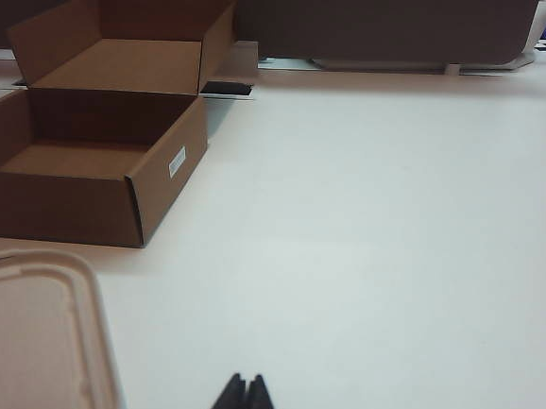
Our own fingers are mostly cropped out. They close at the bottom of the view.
> Relative to where the hand is now, is the lid at (38, 354) left or right?
left
> What's the approach-axis offset to the box at (94, 179) from the fingertips? Report lengths in cm.
21.3
> My fingers vs the box at (94, 179): how far apart, left to right? Report lengths in cm.
13.3 left
> How much further along its pointing direction must the tool tip go to reach the level of the lid at (38, 354)? Report lengths in cm.
11.2
